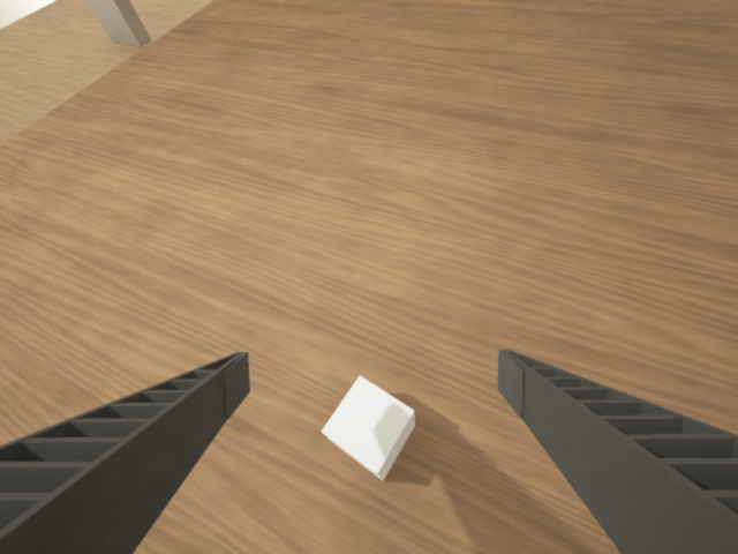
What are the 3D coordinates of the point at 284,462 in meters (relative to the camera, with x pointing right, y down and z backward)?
(-0.049, 0.108, -0.213)

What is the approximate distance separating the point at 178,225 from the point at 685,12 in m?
0.625

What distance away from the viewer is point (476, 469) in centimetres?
20.0

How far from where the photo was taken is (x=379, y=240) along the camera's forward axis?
29.7cm

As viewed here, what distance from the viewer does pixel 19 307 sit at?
302 mm

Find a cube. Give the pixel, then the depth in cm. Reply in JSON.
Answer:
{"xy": [370, 426], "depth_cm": 18.5}

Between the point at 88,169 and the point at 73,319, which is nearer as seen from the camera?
the point at 73,319

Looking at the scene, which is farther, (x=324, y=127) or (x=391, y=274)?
(x=324, y=127)

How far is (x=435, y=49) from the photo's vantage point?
459 millimetres

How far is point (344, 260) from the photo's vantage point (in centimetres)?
29.0

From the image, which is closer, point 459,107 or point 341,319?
point 341,319

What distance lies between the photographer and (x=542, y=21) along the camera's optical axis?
0.466 metres

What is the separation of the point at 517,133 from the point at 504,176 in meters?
0.062

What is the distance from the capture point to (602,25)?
44.3cm

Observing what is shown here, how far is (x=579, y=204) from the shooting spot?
0.293m

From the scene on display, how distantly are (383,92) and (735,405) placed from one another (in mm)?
400

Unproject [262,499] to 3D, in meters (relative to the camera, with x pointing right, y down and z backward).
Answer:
(-0.059, 0.124, -0.204)

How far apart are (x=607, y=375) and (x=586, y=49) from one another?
0.392 m
